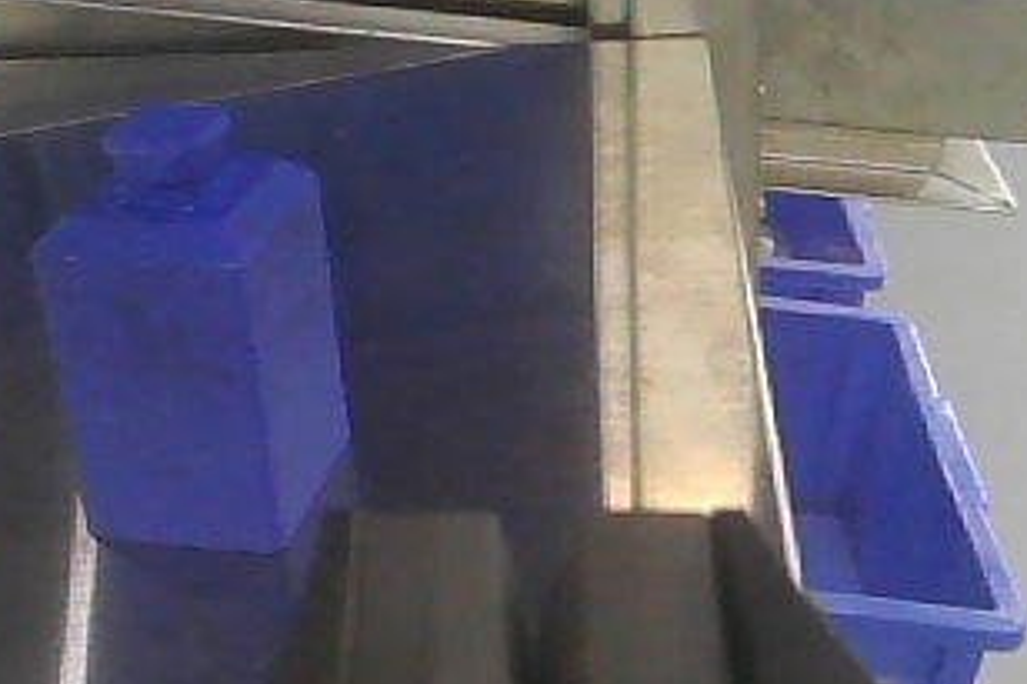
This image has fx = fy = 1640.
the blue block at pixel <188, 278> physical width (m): 0.06
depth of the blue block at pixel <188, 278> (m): 0.31
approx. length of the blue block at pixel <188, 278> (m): 0.09
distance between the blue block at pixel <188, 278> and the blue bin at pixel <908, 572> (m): 0.88
